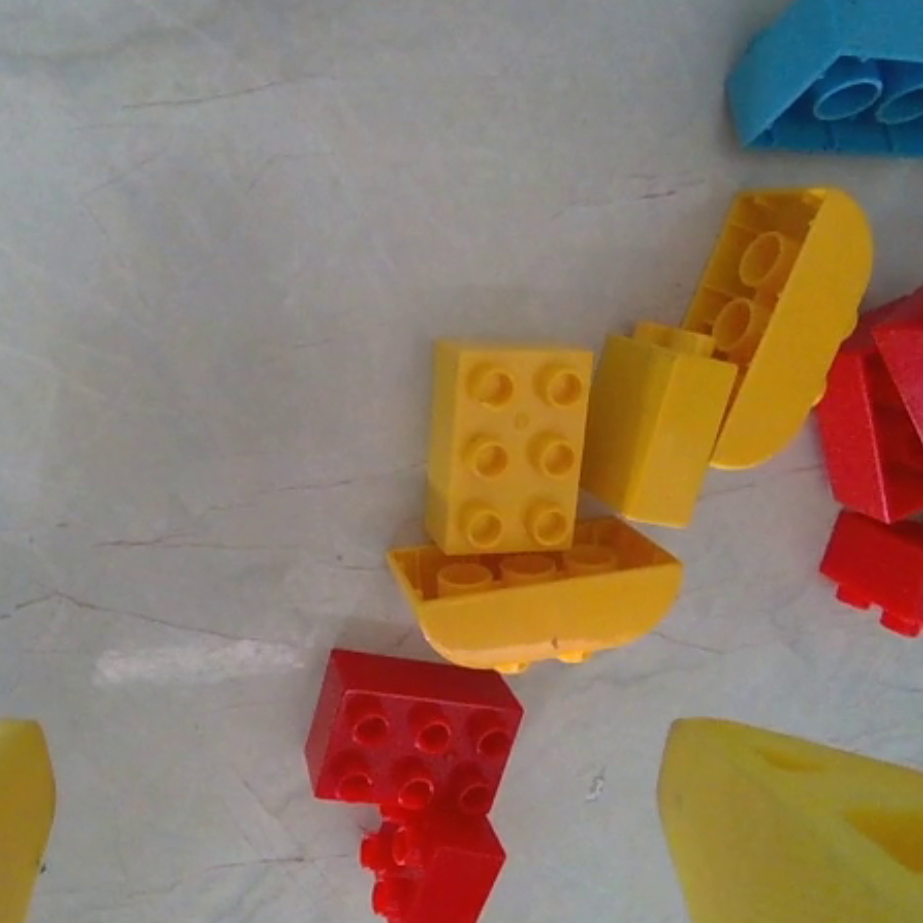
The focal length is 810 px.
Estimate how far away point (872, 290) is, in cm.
21.1
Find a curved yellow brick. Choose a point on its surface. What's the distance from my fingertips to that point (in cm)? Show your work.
Where the fingertips would meet: at (356, 761), depth ≈ 9.3 cm
Curved yellow brick: at (785, 277), depth ≈ 17.3 cm
Forward = object depth - fingertip depth = 17.3 - 9.3 = 8.0 cm
Right of the fingertips ≈ 9.3 cm
Down from the fingertips ≈ -7.3 cm
Distance = √(forward² + right² + down²) = √(8.0² + 9.3² + (-7.3)²) = 14.3 cm
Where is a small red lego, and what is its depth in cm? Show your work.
Location: (409, 731)
Opposite edges: (402, 807), (423, 664)
Size in pixels = √((423 - 402)² + (807 - 664)²) = 145 px
Real size ≈ 3.5 cm
Distance from the camera = focal length · real size / size in pixels = 810 · 3.5 / 145 = 19.6 cm
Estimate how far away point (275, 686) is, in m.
0.210
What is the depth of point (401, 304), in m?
0.190
